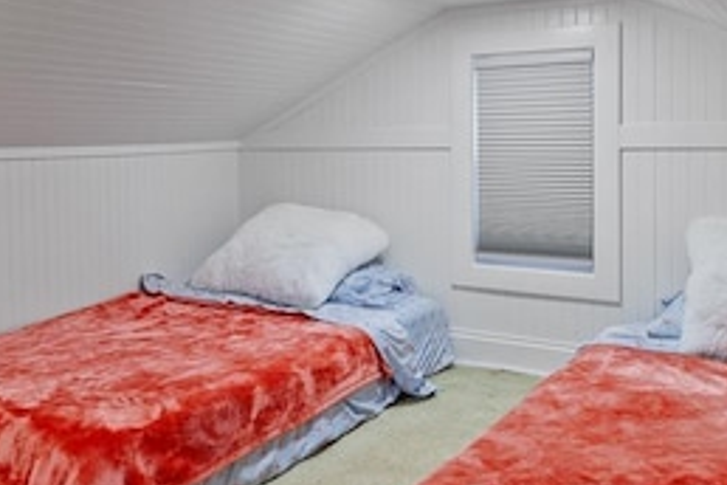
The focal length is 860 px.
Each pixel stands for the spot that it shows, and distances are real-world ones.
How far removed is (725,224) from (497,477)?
192cm

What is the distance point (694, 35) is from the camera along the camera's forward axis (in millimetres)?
3687

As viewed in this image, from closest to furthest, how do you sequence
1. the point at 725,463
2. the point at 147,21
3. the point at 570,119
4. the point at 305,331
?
1. the point at 725,463
2. the point at 147,21
3. the point at 305,331
4. the point at 570,119

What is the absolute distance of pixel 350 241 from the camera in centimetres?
413

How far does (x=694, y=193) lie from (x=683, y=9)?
76 centimetres

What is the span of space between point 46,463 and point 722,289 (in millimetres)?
2214

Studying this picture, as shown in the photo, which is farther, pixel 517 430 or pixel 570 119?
pixel 570 119

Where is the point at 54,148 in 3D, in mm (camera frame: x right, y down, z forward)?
(-1339, -405, 3579)

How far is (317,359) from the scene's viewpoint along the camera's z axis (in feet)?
10.5

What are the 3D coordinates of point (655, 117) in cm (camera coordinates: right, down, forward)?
(120, -55, 381)

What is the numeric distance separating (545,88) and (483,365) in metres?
1.32

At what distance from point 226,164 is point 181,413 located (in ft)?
7.75

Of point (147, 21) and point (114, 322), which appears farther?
point (114, 322)

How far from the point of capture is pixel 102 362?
2947 millimetres

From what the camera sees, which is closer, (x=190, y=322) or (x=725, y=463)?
(x=725, y=463)

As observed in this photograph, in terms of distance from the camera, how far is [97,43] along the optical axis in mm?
2873

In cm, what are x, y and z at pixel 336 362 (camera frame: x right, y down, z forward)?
(-12, 42, 330)

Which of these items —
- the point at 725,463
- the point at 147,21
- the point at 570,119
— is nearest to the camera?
the point at 725,463

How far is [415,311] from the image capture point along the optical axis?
3985 mm

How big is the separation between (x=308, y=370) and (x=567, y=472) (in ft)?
3.88

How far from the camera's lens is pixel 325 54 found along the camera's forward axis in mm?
4055

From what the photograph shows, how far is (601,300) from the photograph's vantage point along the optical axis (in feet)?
13.2

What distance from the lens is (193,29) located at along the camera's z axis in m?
3.13
